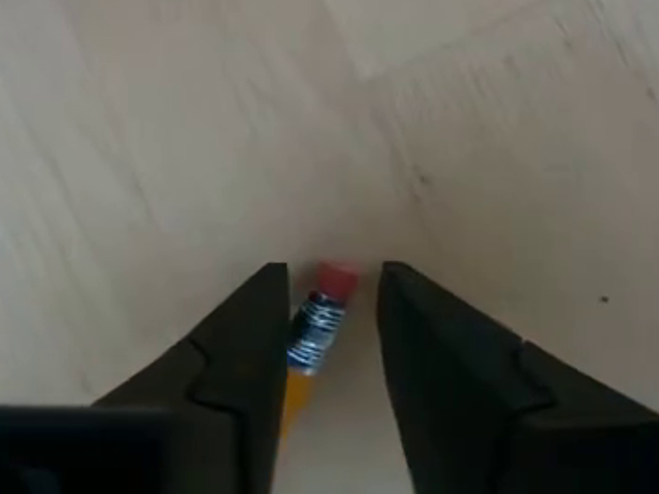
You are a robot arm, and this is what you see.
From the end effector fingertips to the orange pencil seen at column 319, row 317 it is 1.3 centimetres.
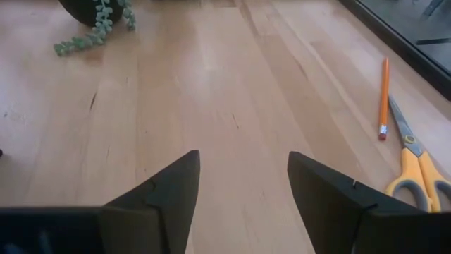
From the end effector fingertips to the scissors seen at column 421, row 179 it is 22.8 centimetres.
